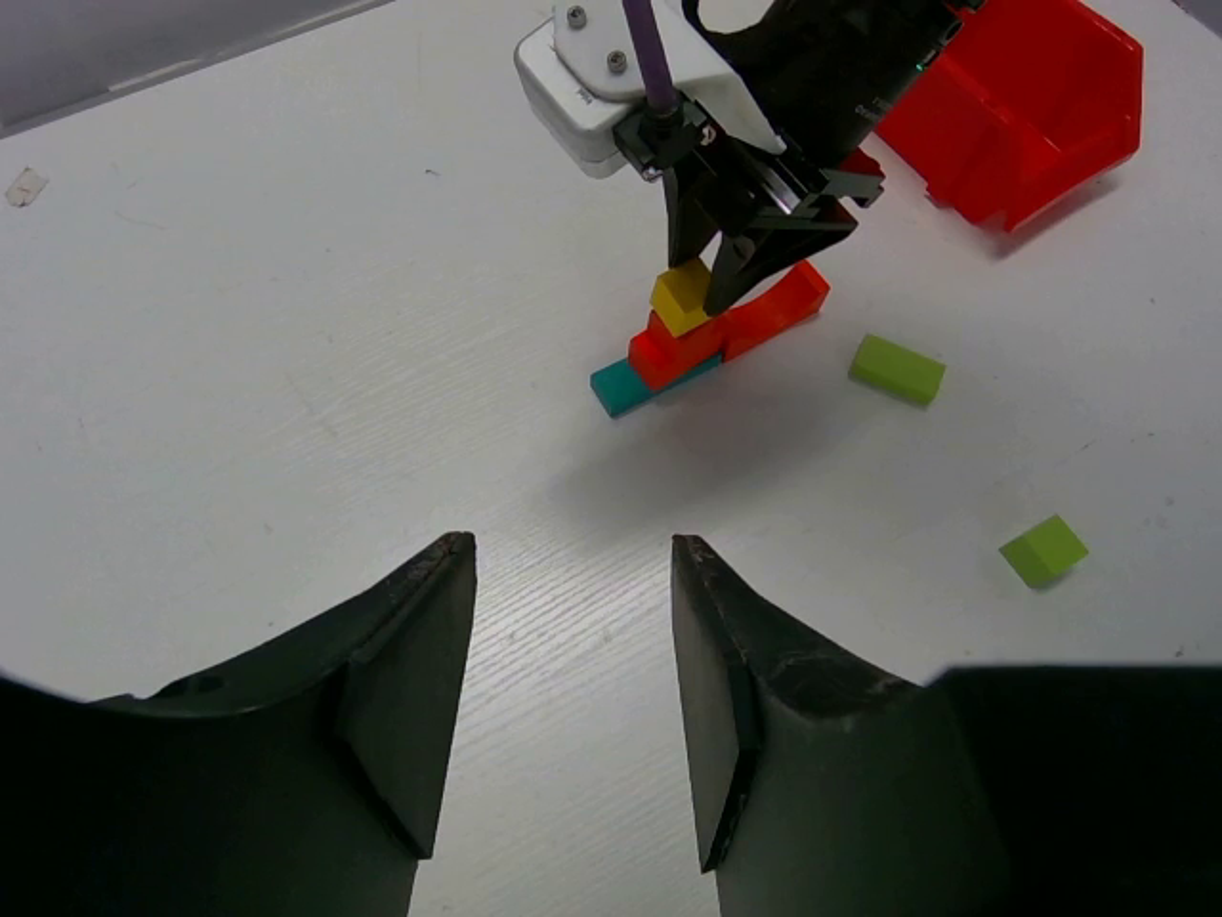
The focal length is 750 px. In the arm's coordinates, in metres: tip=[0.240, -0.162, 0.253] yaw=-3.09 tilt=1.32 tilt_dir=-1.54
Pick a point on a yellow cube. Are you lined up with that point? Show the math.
Yellow cube: at (680, 291)
Going straight down, the gripper lands at: (560, 706)
Offset right in the picture ≈ 0.055 m
Offset up in the picture ≈ 0.186 m
Picture right, in the arm's axes = (cos(yaw), sin(yaw)) = (cos(-3.09), sin(-3.09)) = (-0.999, -0.052)
Picture up, in the arm's axes = (-sin(yaw), cos(yaw)) = (0.052, -0.999)
Move = offset right · picture right + offset up · picture up = 0.055 · (-0.999, -0.052) + 0.186 · (0.052, -0.999) = (-0.045, -0.189) m
Target = tip + move = (0.240, -0.162) + (-0.045, -0.189) = (0.195, -0.351) m
Distance to move = √((-0.045)² + (-0.189)²) = 0.194 m
Lined up (within 0.02 m)? 0.194 ≥ 0.02, so no
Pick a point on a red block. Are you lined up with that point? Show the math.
Red block: at (795, 297)
Going straight down, the gripper lands at: (560, 706)
Offset right in the picture ≈ 0.136 m
Offset up in the picture ≈ 0.234 m
Picture right, in the arm's axes = (cos(yaw), sin(yaw)) = (cos(-3.09), sin(-3.09)) = (-0.999, -0.052)
Picture up, in the arm's axes = (-sin(yaw), cos(yaw)) = (0.052, -0.999)
Move = offset right · picture right + offset up · picture up = 0.136 · (-0.999, -0.052) + 0.234 · (0.052, -0.999) = (-0.124, -0.241) m
Target = tip + move = (0.240, -0.162) + (-0.124, -0.241) = (0.116, -0.403) m
Distance to move = √((-0.124)² + (-0.241)²) = 0.271 m
Lined up (within 0.02 m)? 0.271 ≥ 0.02, so no
